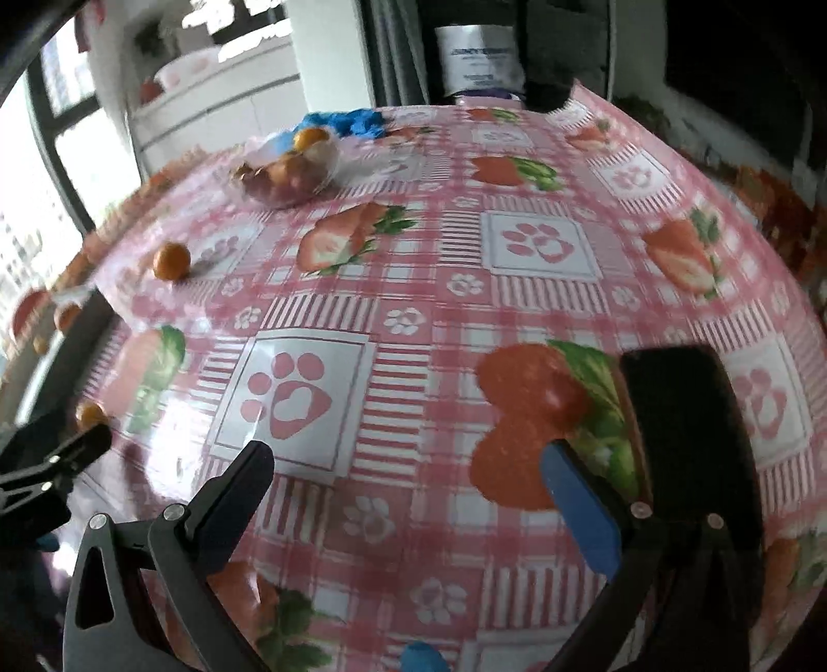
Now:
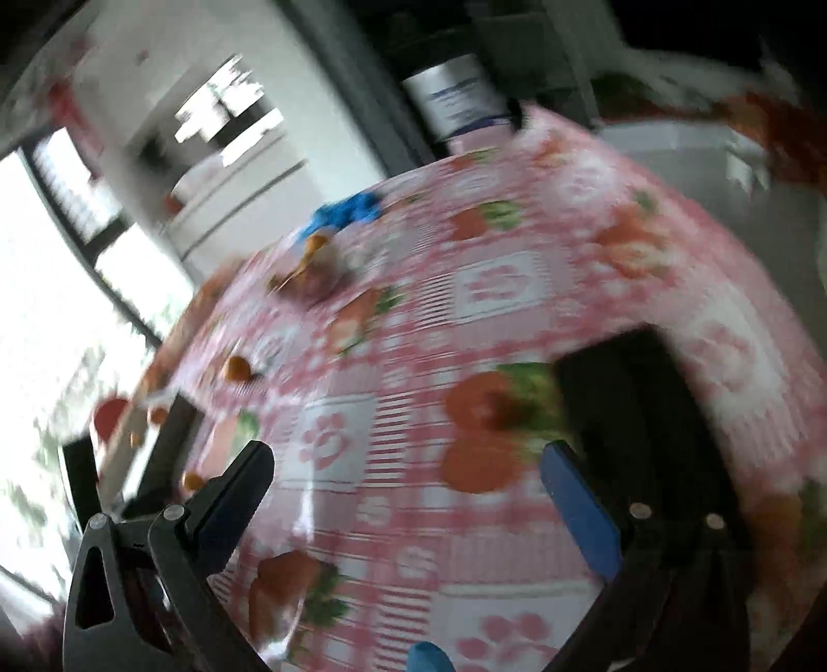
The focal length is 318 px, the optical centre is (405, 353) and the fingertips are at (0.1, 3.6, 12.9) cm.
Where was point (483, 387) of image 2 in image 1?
[533, 364]
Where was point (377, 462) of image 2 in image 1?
[375, 444]
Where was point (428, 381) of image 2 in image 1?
[454, 336]
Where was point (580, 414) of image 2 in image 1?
[652, 428]
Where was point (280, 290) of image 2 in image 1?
[250, 180]
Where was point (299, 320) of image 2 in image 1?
[264, 221]
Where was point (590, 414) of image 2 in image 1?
[662, 431]
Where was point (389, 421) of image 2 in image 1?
[395, 382]
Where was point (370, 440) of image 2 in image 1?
[364, 407]
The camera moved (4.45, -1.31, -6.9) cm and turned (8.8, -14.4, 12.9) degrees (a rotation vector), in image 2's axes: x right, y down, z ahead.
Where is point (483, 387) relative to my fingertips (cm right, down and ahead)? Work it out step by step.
Same point in image 1: (533, 364)
Lens distortion: small
Without the rotation = (533, 364) rotated by (-8.8, 14.4, -12.9) degrees = (645, 375)
Parallax in x = 645 - 483 = 162 px
Pixels from centre = 645 - 405 = 240 px
Depth = (focal length * move right - pixels from centre * move ahead) / parallax = (318 * 4.45 - 240 * (-6.9)) / 162 = (1415.1 - (-1656)) / 162 = 3071.1 / 162 = 19.0 cm
Right of the camera ~ 4.8 cm
Down from the camera ~ 2.1 cm
Offset = (right, down, depth) - fingertips = (4.8, 2.1, 19.0) - (0.1, 3.6, 12.9) = (4.7, -1.5, 6.1) cm
Between the fingers? no
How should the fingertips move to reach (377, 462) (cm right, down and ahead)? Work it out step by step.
Same point in image 1: (375, 444)
Lens distortion: small
Without the rotation = (375, 444) rotated by (-8.8, 14.4, -12.9) degrees = (484, 497)
Parallax in x = 484 - 377 = 107 px
Pixels from centre = 484 - 405 = 79 px
Depth = (focal length * move right - pixels from centre * move ahead) / parallax = (318 * 4.45 - 79 * (-6.9)) / 107 = (1415.1 - (-545.1)) / 107 = 1960.2 / 107 = 18.3 cm
Right of the camera ~ -1.7 cm
Down from the camera ~ 6.6 cm
Offset = (right, down, depth) - fingertips = (-1.7, 6.6, 18.3) - (0.1, 3.6, 12.9) = (-1.8, 3.0, 5.4) cm
Between the fingers? no
